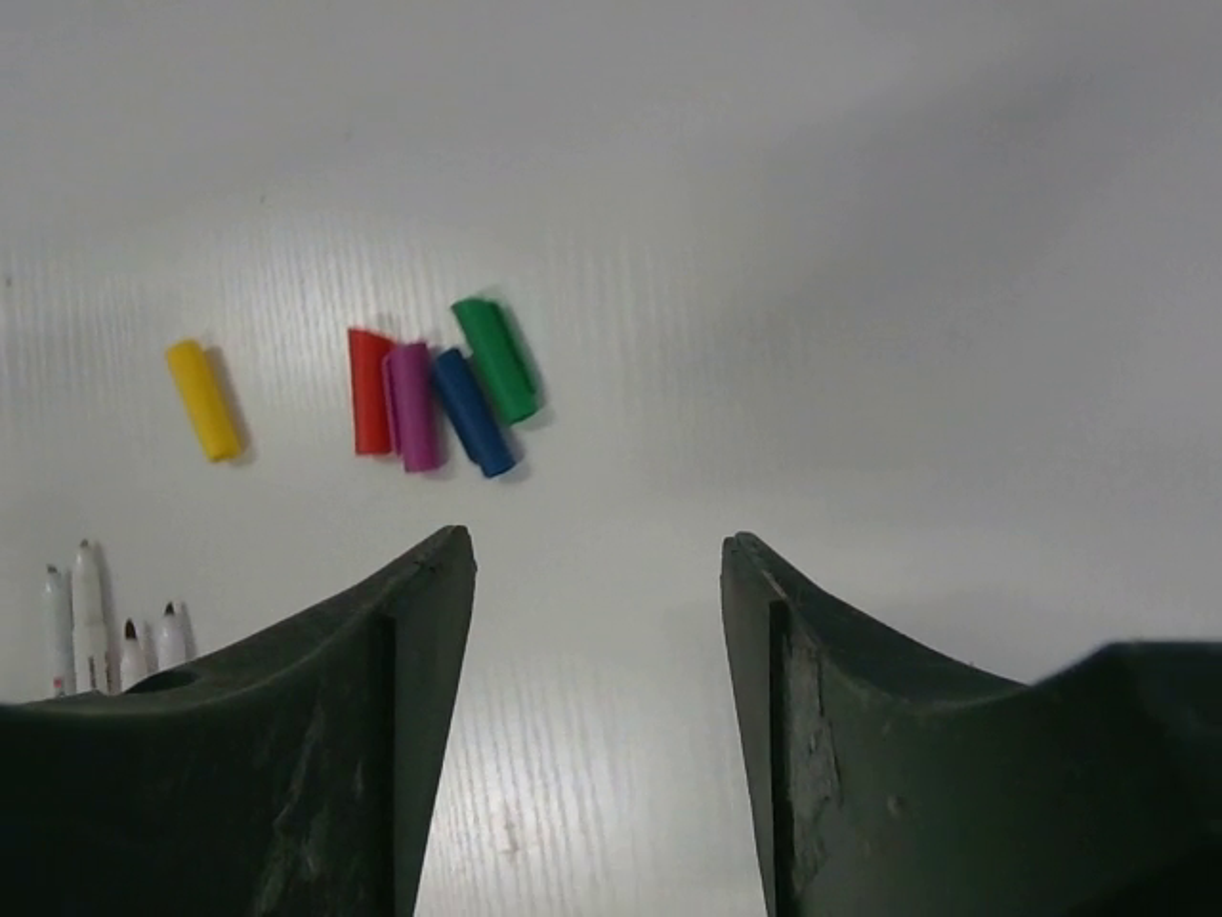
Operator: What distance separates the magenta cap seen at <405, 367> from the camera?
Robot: Looks like 23.7 cm.
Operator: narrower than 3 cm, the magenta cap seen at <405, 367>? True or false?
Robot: true
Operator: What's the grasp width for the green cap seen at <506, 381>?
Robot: Approximately 1.4 cm.
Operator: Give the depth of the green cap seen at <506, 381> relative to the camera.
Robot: 23.3 cm from the camera.
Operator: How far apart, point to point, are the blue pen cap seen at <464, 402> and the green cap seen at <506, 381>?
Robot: About 1.5 cm.
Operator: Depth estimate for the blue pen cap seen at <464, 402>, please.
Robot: Estimated at 23.5 cm.
